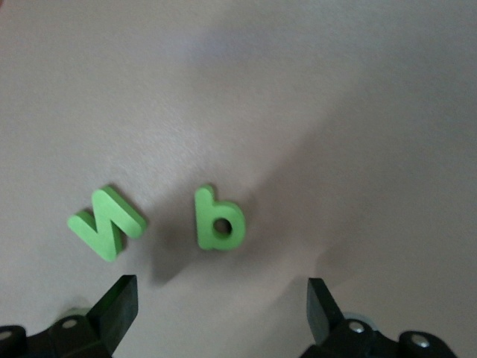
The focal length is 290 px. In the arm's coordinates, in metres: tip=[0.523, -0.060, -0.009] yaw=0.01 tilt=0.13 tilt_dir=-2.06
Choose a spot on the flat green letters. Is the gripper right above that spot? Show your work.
Flat green letters: pixel (218, 218)
Where the gripper would land: (222, 291)
Gap right in the picture ~ -0.001 m
Gap up in the picture ~ 0.044 m
Picture right, in the arm's axes = (cos(yaw), sin(yaw)) = (cos(0.01), sin(0.01)) = (1.000, 0.010)
Picture up, in the arm's axes = (-sin(yaw), cos(yaw)) = (-0.010, 1.000)
Move = gap right * picture right + gap up * picture up = -0.001 * (1.000, 0.010) + 0.044 * (-0.010, 1.000) = (-0.001, 0.044) m
Target = tip + move = (0.523, -0.060) + (-0.001, 0.044) = (0.522, -0.016) m
Length of the move = sqrt((-0.001)**2 + 0.044**2) = 0.044 m
Lined up (within 0.02 m)? 0.044 >= 0.02, so no
